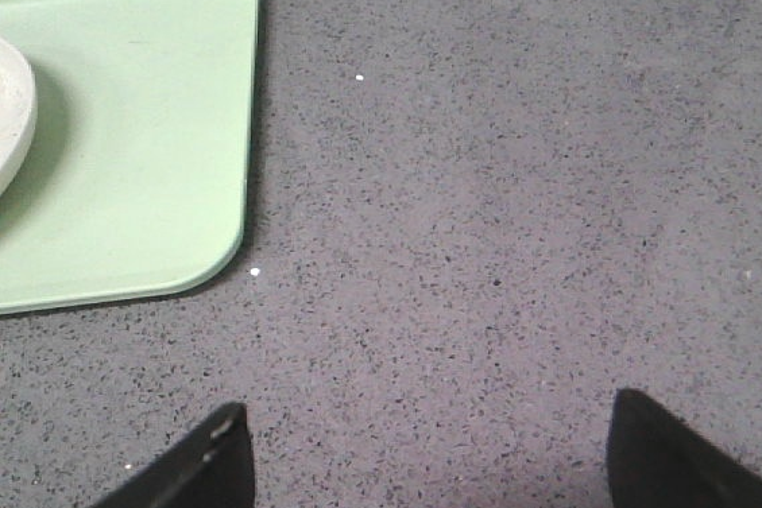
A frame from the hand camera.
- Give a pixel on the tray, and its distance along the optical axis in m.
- (135, 119), 0.391 metres
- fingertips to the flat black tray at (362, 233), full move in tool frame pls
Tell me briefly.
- I can't see the flat black tray here.
